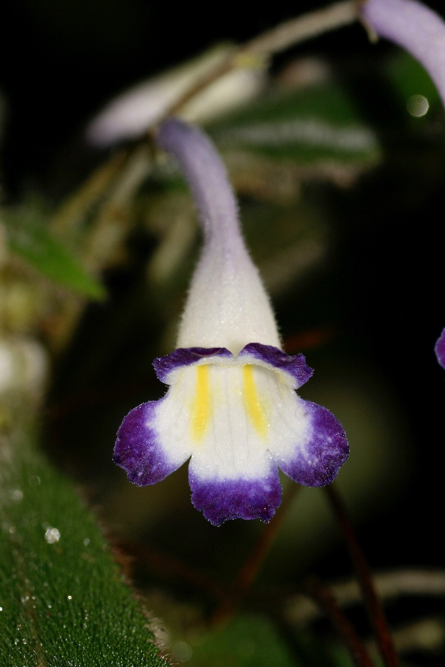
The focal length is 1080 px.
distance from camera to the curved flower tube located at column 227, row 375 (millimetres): 91
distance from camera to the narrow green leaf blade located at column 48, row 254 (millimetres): 103
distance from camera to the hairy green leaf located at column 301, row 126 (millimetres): 119
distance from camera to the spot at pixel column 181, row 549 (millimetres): 144
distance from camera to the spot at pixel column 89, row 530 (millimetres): 89
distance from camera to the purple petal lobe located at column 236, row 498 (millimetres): 84
